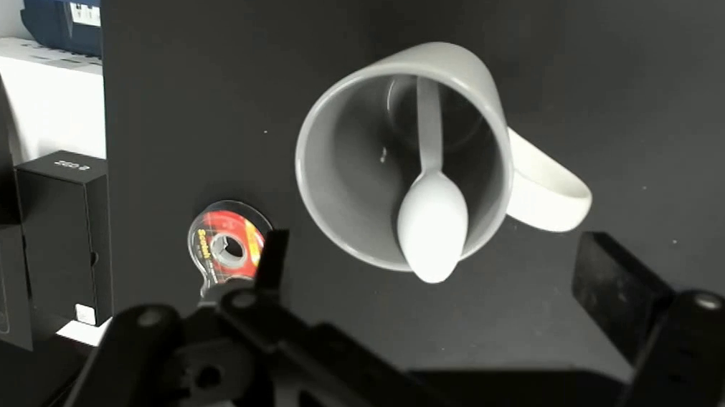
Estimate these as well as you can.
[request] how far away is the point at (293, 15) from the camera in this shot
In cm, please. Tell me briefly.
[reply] The point at (293, 15) is at a depth of 31.9 cm.
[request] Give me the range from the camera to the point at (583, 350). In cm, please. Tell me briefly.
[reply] The distance from the camera to the point at (583, 350) is 36.3 cm.
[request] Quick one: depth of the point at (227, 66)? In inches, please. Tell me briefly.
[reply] The point at (227, 66) appears at a camera distance of 13.5 in.
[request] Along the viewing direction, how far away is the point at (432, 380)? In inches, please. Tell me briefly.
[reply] The estimated depth of the point at (432, 380) from the camera is 3.6 in.
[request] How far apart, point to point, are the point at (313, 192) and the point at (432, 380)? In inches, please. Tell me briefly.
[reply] The point at (313, 192) and the point at (432, 380) are 5.1 in apart.
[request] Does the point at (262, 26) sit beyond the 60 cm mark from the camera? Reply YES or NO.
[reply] NO
